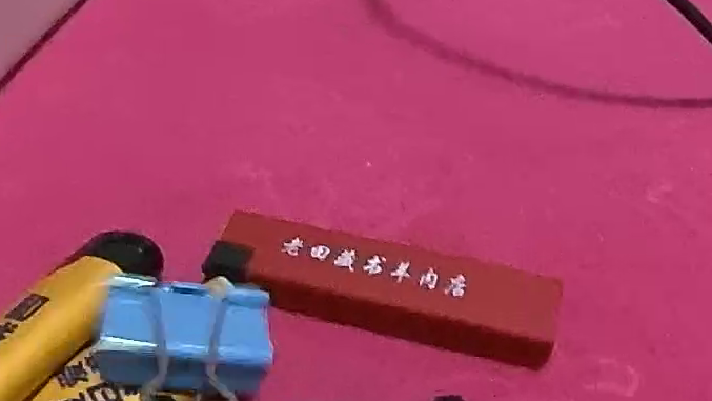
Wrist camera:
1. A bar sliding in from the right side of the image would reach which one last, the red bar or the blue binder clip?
the blue binder clip
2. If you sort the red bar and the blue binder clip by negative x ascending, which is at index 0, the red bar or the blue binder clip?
the red bar
